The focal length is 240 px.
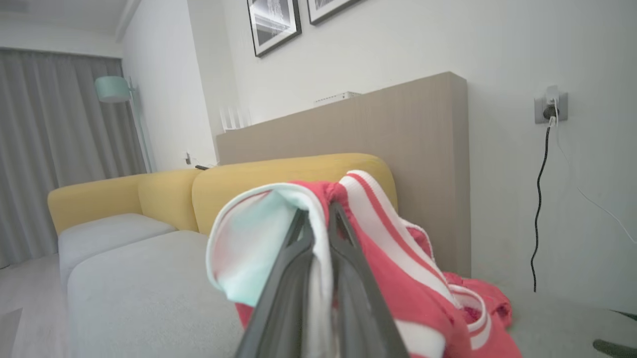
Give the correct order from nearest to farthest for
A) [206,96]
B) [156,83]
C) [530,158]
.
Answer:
[530,158]
[206,96]
[156,83]

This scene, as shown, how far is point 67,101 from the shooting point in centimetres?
247.1

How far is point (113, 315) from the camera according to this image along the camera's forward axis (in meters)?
0.60

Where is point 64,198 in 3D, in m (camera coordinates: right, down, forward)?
(-2.210, 0.067, 2.015)

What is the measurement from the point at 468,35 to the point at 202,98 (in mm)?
1598

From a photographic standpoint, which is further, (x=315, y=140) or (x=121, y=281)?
(x=315, y=140)

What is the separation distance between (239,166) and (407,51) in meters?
0.91

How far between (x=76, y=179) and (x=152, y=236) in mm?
2123

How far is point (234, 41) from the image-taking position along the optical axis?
5.807 feet

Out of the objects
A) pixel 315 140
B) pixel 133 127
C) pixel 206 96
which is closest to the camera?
pixel 315 140

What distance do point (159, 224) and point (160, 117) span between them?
1.27 meters

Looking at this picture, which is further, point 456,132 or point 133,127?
point 133,127

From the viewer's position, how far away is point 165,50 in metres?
1.95

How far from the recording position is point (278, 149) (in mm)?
1311

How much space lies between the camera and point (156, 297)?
64.9 centimetres

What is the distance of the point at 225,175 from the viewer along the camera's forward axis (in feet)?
3.86

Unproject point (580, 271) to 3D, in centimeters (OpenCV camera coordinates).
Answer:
(91.6, 28.2, 80.4)

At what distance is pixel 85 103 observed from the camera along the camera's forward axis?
8.473 ft

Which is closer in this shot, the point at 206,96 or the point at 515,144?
the point at 515,144

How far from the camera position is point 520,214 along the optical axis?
2.922 feet

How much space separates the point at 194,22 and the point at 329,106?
1.32 meters

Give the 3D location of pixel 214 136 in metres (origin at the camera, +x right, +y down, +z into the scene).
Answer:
(-0.745, -0.385, 1.728)

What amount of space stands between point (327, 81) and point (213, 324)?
1.24m
